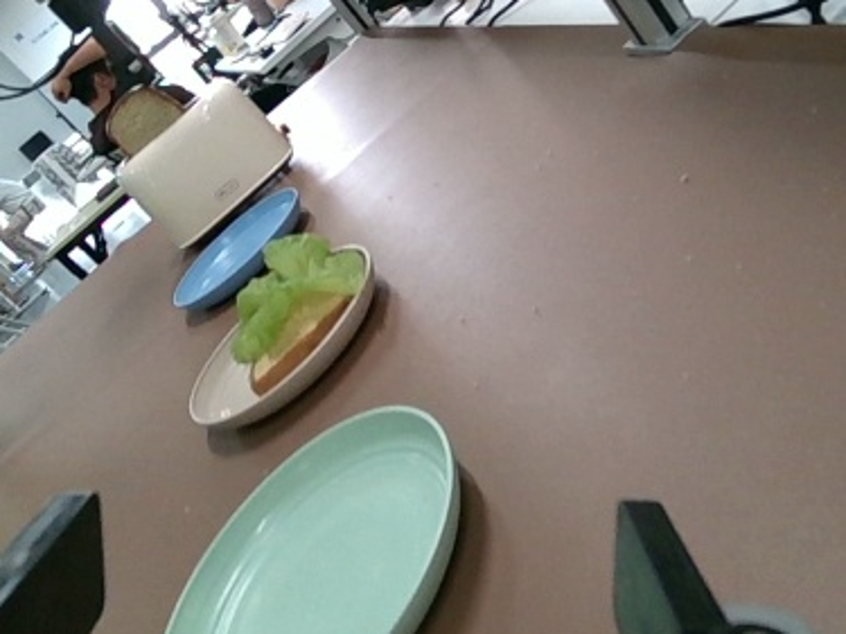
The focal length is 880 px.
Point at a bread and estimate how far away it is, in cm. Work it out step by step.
Position in the image: (307, 330)
Opposite edges: (250, 385), (340, 296)
Apparent span = √((340 - 250)² + (385 - 296)²) = 127 px
Physical span ≈ 10.0 cm
Depth = focal length × physical span / apparent span = 880 × 10.0 / 127 = 69.3 cm
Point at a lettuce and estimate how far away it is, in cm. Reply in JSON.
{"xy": [312, 274], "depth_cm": 72.6}
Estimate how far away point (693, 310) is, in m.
0.443
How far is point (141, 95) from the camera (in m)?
1.291
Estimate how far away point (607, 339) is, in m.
0.470
